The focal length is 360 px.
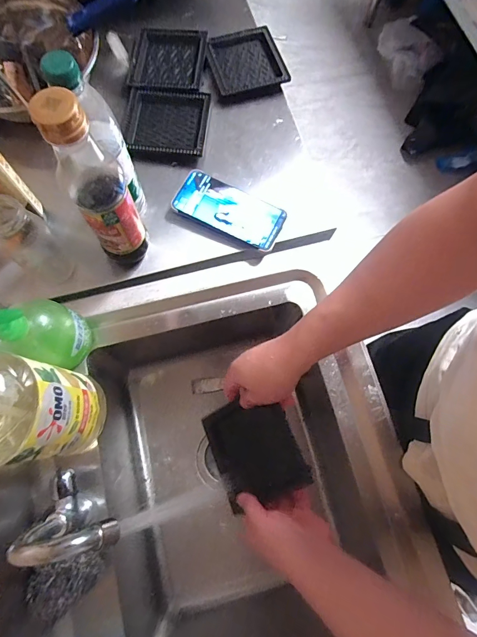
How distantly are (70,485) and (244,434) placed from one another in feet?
0.776

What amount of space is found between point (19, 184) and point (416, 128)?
1.854 metres

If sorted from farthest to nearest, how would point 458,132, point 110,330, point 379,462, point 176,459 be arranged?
point 458,132 → point 176,459 → point 110,330 → point 379,462

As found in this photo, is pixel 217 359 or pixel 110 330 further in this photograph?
pixel 217 359

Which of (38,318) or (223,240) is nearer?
(38,318)

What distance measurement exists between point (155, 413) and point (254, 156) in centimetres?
50.4

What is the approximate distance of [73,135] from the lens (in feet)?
1.063

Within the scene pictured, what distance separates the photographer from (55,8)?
630 mm

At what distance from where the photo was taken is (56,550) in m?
0.289

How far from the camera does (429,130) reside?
173.3cm

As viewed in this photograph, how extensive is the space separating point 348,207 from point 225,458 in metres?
1.490

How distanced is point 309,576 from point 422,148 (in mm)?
1912

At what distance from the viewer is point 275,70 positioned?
65.5 cm

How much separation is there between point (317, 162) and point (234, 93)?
1.221 m

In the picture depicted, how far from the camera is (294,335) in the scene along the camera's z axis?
394 mm

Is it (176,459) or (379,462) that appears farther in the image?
(176,459)

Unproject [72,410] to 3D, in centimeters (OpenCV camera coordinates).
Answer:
(-18.3, 10.1, 40.2)

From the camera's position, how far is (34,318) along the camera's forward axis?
0.430 m

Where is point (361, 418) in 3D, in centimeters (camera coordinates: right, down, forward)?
(16.9, 13.7, 49.8)

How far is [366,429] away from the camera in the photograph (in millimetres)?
494

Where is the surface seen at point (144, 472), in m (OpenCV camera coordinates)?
(-0.173, 0.283, 0.671)

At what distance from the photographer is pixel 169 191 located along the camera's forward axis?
0.598 meters

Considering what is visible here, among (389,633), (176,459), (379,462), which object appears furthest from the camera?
(176,459)
